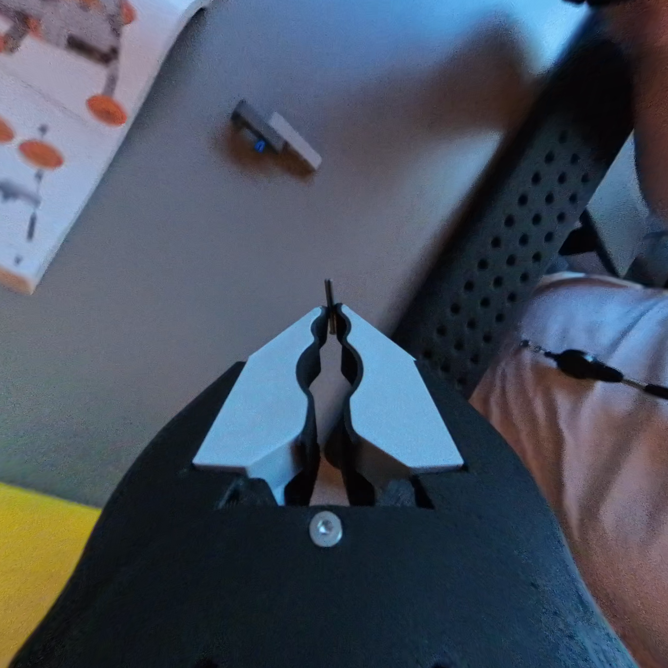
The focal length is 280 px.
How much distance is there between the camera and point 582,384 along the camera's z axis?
27.3 cm

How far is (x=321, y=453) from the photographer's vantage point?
0.761 feet

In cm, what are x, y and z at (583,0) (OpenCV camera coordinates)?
(17.1, -22.8, 19.2)

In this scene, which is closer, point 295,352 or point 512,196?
point 295,352

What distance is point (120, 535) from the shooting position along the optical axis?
0.053m

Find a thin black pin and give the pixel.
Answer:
[328, 294]

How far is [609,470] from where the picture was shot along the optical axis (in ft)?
0.786

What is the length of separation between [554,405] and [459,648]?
0.317m

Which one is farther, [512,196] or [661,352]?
[661,352]

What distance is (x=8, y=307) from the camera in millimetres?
148

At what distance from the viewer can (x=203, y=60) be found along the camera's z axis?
0.522 ft

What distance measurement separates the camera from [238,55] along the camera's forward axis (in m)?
0.164

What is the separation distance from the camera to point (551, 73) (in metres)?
0.244

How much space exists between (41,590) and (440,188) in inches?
13.05

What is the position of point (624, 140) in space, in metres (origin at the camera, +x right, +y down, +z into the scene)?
(0.269, -0.180, 0.259)

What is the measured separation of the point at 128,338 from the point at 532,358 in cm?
37.1

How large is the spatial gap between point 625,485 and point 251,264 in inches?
13.51

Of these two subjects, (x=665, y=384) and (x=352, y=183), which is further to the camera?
(x=665, y=384)
